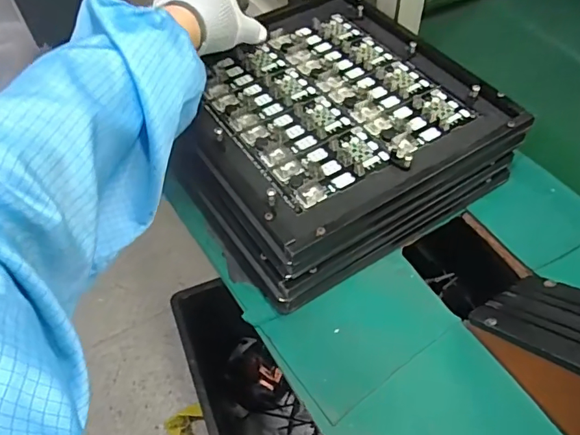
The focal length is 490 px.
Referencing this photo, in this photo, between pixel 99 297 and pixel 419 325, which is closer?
pixel 419 325

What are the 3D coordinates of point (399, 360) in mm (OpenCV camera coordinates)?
(89, 115, 386)

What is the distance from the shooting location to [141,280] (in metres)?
1.279

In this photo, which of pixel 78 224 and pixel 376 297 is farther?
pixel 376 297

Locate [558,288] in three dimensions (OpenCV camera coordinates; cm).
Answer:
(21.6, 5.7, 38.2)

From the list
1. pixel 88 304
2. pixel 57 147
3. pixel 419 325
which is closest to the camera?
pixel 57 147

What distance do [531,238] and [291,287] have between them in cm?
24.0

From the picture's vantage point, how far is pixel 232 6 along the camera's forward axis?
44.5 cm

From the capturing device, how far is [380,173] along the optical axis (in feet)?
1.381

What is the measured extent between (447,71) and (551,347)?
29.3cm

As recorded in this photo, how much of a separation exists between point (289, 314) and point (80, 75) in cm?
23.6

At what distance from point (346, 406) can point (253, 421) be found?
0.651m

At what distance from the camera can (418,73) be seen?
0.506 meters

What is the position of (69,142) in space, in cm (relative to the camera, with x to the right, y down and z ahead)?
(-12.3, -4.2, 28.1)

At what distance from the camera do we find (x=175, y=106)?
0.355 metres

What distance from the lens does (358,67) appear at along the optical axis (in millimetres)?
514

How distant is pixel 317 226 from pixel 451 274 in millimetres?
421

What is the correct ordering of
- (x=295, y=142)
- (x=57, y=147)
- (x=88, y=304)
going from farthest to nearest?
(x=88, y=304) > (x=295, y=142) > (x=57, y=147)

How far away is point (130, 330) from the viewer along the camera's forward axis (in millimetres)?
1194

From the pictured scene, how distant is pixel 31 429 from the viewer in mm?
173

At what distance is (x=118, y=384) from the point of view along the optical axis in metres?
1.110

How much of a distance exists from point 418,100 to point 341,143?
9.9cm

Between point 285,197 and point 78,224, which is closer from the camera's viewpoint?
point 78,224
